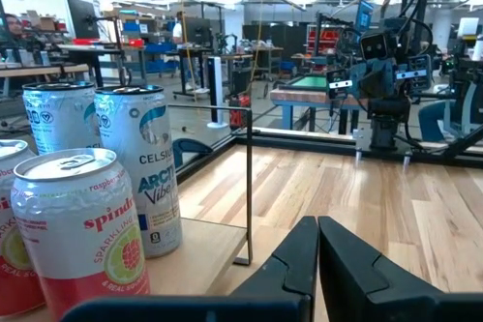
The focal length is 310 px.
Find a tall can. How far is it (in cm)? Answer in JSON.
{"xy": [131, 109], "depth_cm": 24.6}
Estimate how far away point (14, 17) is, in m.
3.517
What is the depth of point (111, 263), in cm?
19.9
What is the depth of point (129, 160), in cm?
25.7
